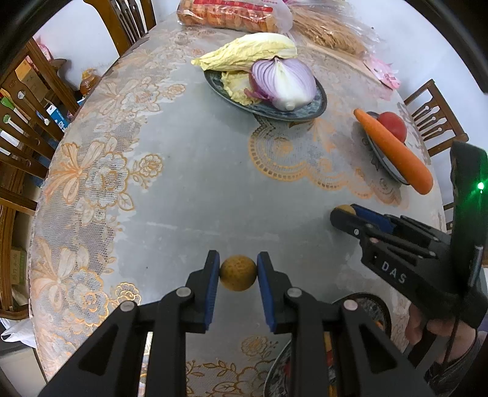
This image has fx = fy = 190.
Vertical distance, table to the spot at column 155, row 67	0 centimetres
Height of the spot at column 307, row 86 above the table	4 centimetres
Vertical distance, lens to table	16 centimetres
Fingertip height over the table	3 centimetres
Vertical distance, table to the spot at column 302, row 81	5 centimetres
